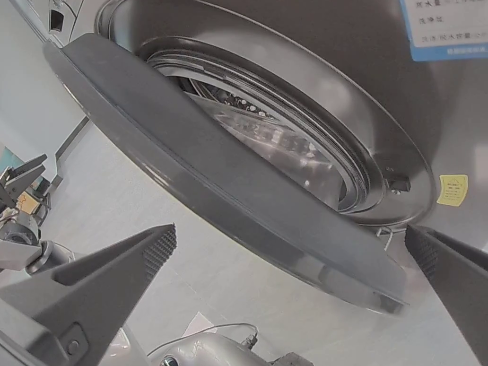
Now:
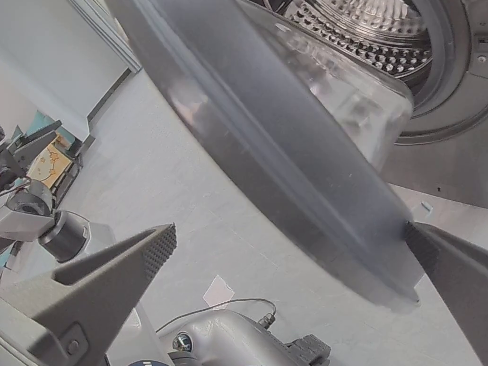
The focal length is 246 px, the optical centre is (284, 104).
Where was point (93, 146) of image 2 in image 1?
[61, 187]
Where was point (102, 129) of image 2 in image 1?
[69, 169]
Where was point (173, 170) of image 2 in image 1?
[137, 221]
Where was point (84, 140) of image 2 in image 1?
[52, 180]
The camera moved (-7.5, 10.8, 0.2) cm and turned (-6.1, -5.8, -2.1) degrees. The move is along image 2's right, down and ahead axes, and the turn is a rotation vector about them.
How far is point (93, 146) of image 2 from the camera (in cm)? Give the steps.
Same point in image 1: (61, 187)
Lens distortion: too large to triangulate
Estimated depth ≈ 232.6 cm
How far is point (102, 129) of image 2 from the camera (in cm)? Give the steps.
Same point in image 1: (69, 169)
Lens distortion: too large to triangulate
Estimated depth ≈ 255.2 cm
